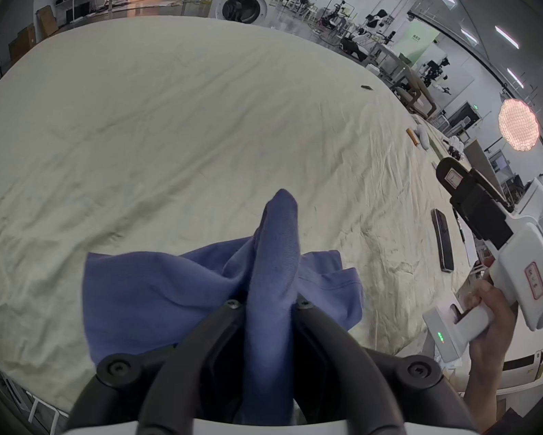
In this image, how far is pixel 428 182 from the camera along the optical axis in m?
0.47

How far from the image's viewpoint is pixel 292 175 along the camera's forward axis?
0.878 ft

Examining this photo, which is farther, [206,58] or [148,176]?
[206,58]

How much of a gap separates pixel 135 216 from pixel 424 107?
9.729 ft

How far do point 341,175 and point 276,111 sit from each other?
162 mm

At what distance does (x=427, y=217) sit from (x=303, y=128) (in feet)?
1.22

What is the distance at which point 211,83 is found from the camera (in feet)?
0.95

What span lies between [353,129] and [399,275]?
12.76 inches

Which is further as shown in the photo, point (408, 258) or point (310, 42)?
point (310, 42)

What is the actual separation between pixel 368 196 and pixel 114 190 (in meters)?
0.38

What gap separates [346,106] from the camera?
43.0 centimetres

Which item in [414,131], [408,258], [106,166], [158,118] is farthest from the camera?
[414,131]

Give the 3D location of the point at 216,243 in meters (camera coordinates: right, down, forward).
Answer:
(-0.059, 0.028, 0.201)

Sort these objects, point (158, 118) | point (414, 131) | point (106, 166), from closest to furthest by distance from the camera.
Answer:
point (106, 166)
point (158, 118)
point (414, 131)

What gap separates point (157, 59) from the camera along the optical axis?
0.27 meters

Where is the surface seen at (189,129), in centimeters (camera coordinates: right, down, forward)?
(-11.5, -12.2, 23.6)

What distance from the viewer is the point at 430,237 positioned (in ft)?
1.16

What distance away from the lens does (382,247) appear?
0.28 meters

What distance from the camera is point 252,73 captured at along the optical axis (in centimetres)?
34.4

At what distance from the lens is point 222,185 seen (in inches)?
8.80

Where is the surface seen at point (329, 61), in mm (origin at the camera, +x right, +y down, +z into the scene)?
(238, -625, 590)

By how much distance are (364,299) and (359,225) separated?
0.362 feet
